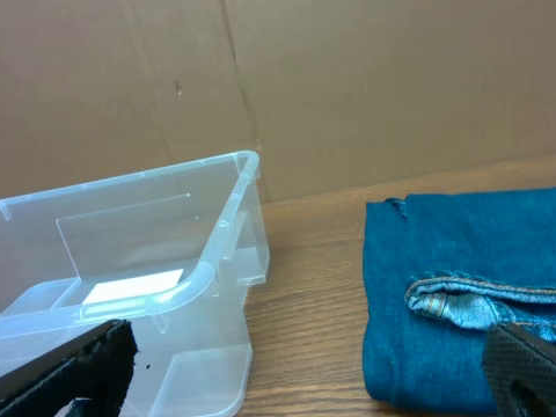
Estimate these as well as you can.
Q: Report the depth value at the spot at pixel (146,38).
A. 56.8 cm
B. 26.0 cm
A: A. 56.8 cm
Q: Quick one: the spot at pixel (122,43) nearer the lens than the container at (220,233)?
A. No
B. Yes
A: A. No
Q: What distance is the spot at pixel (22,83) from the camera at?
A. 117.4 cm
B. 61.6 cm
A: B. 61.6 cm
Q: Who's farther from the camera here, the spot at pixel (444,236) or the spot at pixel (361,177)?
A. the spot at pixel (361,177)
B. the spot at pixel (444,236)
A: A. the spot at pixel (361,177)
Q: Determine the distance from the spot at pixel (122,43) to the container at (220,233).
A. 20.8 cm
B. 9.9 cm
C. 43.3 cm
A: C. 43.3 cm
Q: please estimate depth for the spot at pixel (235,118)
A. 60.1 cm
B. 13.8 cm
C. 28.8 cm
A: A. 60.1 cm
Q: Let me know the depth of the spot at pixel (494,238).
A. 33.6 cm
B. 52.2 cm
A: A. 33.6 cm
